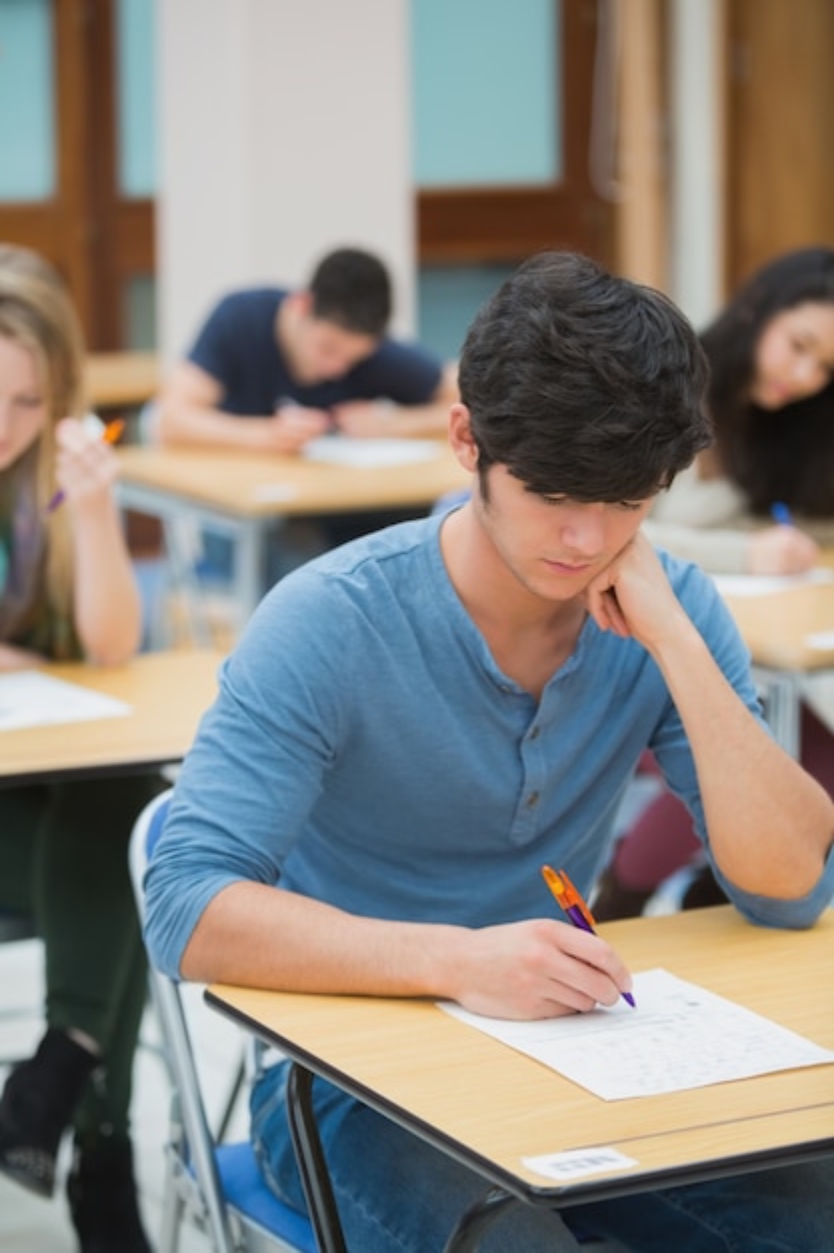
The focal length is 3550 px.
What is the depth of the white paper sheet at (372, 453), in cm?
817.0
